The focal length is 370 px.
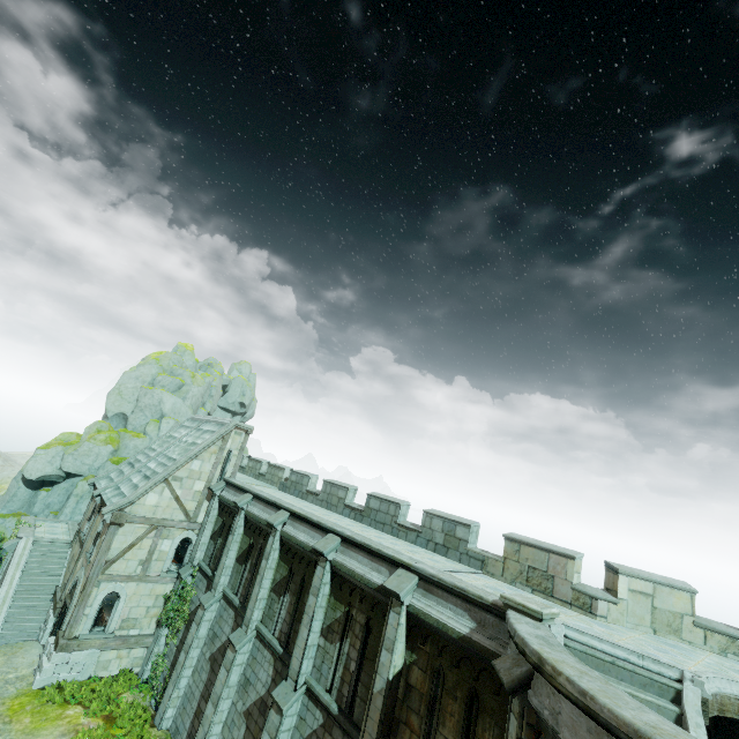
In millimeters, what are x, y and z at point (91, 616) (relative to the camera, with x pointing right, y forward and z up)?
(-13352, 17766, -11853)

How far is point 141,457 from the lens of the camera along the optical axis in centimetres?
2514

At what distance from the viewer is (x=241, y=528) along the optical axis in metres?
18.3

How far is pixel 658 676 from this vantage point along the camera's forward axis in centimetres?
735

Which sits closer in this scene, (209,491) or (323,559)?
(323,559)

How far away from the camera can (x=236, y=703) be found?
1371 centimetres

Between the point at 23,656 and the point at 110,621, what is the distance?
174 inches

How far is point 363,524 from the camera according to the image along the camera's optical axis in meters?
17.4

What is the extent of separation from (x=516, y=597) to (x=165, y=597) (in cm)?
1931

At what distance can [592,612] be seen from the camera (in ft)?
33.8

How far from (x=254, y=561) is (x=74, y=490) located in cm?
2157

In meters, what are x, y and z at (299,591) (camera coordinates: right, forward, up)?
(-2.63, 13.91, -8.37)

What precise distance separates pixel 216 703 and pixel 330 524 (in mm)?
7808

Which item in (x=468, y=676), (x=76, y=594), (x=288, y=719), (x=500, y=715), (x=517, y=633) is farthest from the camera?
(x=76, y=594)

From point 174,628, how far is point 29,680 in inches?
231

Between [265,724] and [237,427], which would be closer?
[265,724]

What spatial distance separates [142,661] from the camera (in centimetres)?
1884

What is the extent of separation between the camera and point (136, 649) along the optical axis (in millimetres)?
18781

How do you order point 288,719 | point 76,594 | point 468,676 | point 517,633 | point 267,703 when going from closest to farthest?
point 517,633 → point 468,676 → point 288,719 → point 267,703 → point 76,594

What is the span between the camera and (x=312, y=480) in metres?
22.1

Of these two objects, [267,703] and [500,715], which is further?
[267,703]

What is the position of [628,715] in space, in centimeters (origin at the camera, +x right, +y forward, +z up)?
(322, 459, -430)

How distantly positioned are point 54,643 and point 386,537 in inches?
651
